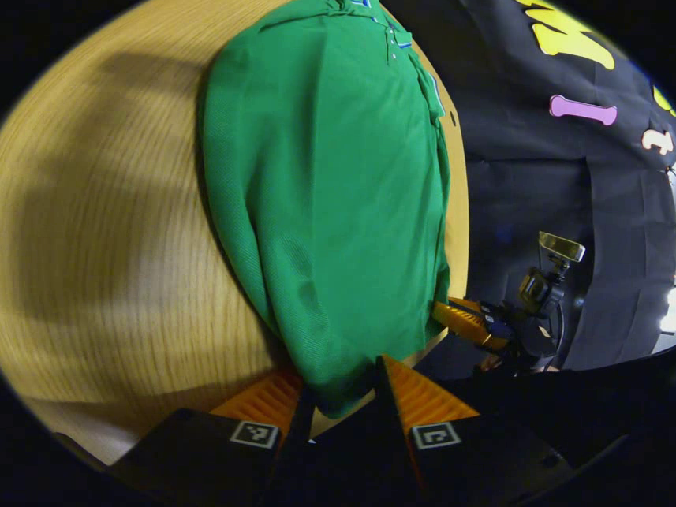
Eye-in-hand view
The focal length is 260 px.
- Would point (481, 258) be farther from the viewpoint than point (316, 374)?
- Yes.
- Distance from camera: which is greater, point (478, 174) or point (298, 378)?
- Point (478, 174).
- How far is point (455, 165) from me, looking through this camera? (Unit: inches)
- 19.7 inches.
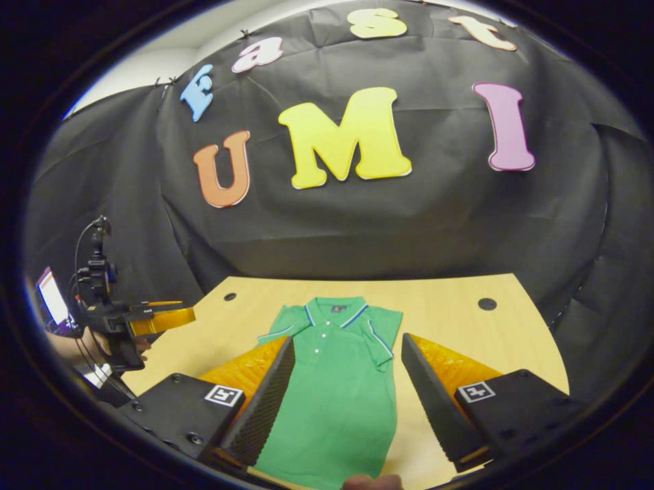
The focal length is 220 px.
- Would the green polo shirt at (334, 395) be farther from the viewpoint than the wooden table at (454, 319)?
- No.
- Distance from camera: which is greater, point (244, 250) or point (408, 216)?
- Point (244, 250).
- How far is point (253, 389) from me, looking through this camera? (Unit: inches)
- 3.0 inches.
